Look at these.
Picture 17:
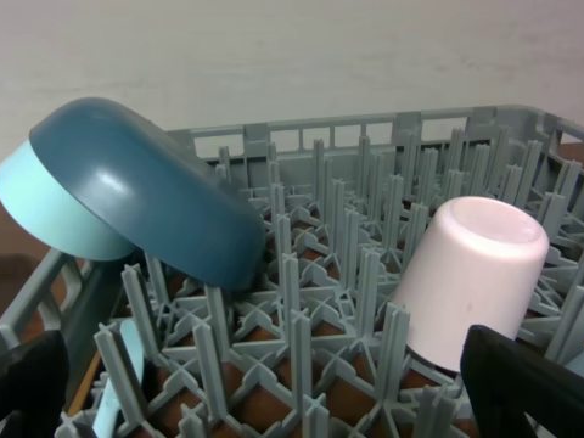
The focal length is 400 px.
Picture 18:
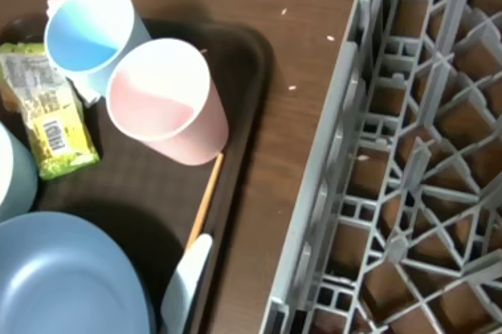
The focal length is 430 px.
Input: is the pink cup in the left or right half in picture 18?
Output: left
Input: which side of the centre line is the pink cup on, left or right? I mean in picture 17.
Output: right
